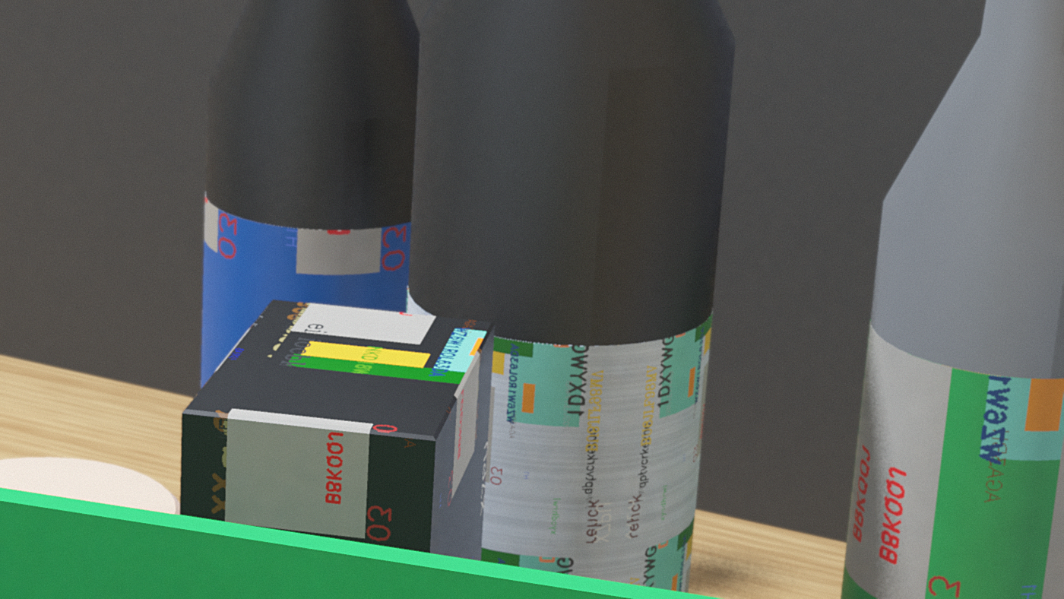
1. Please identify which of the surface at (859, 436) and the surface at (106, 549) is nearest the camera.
Of the surface at (859, 436) and the surface at (106, 549), the lower depth value goes to the surface at (106, 549).
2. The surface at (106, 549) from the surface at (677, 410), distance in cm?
Straight-line distance, the surface at (106, 549) to the surface at (677, 410): 22.8 cm.
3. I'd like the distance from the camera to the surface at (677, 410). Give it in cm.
Measured from the camera, the surface at (677, 410) is 71.5 cm away.
